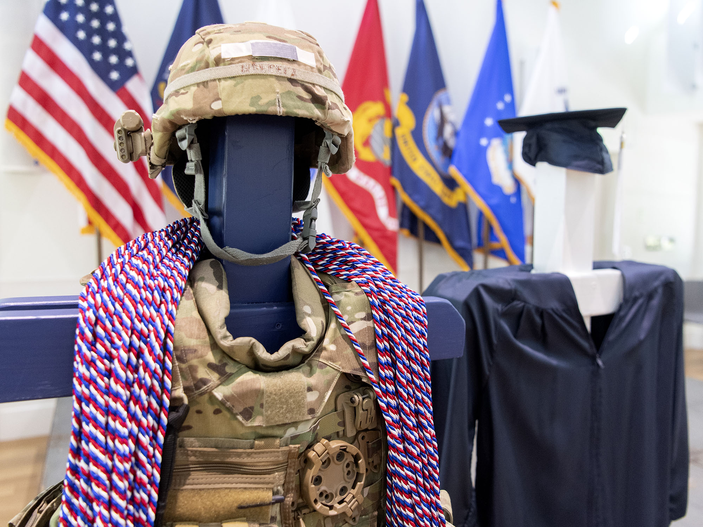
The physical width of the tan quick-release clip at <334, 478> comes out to 8.1 centimetres.
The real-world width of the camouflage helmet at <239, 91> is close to 27.7 centimetres.
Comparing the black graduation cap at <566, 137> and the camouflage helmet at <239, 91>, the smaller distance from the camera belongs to the camouflage helmet.
